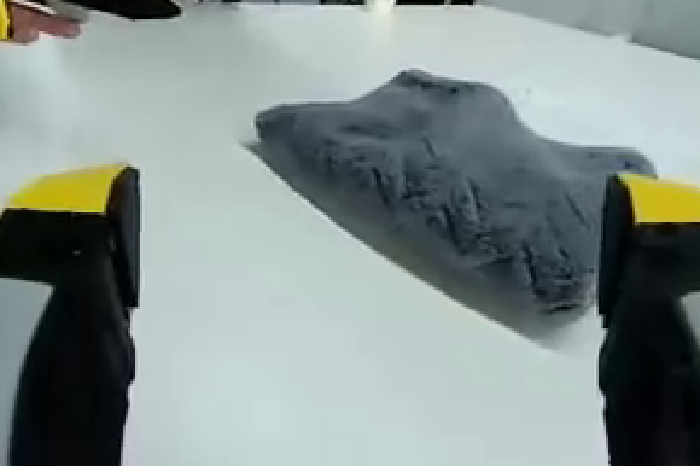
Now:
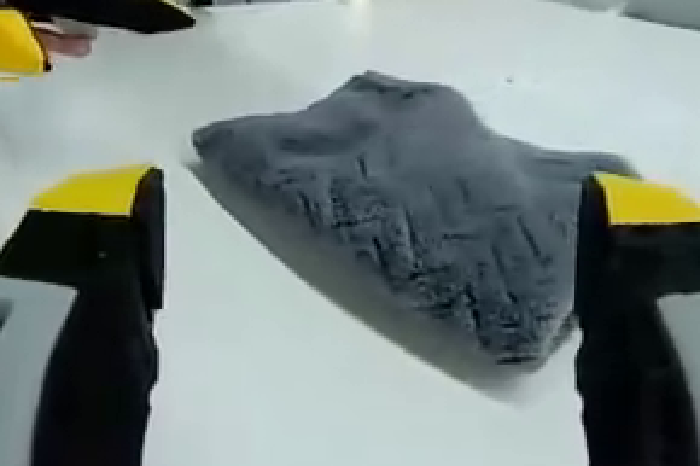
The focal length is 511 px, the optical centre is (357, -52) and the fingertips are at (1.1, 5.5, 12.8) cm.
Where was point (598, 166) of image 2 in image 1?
[626, 164]
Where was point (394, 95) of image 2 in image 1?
[440, 90]
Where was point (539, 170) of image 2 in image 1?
[575, 163]
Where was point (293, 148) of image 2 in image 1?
[355, 132]
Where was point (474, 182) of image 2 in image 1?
[523, 164]
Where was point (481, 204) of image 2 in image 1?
[534, 180]
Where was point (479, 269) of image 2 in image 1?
[535, 230]
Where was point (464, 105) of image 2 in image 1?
[505, 102]
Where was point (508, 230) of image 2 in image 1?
[557, 203]
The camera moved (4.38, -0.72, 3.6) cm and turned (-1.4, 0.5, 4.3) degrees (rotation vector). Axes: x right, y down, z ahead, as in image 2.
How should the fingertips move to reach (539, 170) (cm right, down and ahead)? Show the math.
In image 1: (575, 163)
Lens distortion: too large to triangulate
Estimated depth ≈ 25.3 cm
Right of the camera ≈ 10.2 cm
Down from the camera ≈ 12.4 cm
From the fingertips = (right, down, depth) − fingertips = (10.2, 12.4, 25.3) − (1.1, 5.5, 12.8) = (9.1, 6.9, 12.5) cm
Is that point where the fingertips would close? no
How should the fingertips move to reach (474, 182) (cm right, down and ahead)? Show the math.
In image 1: (523, 164)
Lens distortion: too large to triangulate
Estimated depth ≈ 23.5 cm
Right of the camera ≈ 5.9 cm
Down from the camera ≈ 11.9 cm
From the fingertips = (right, down, depth) − fingertips = (5.9, 11.9, 23.5) − (1.1, 5.5, 12.8) = (4.8, 6.4, 10.7) cm
Is that point where the fingertips would close? no
